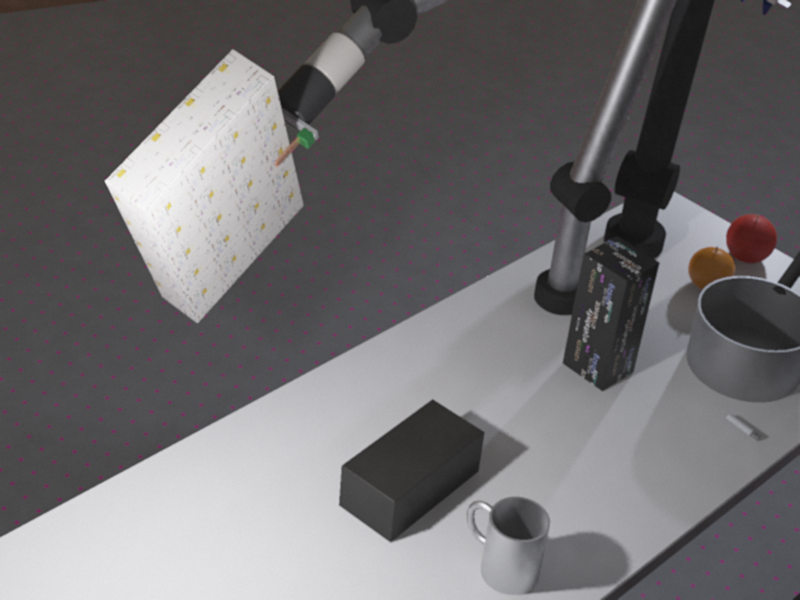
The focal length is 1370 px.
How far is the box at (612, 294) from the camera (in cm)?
196.1
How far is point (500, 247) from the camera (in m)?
3.555
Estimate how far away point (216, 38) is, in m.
4.329
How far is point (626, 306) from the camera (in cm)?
183.5
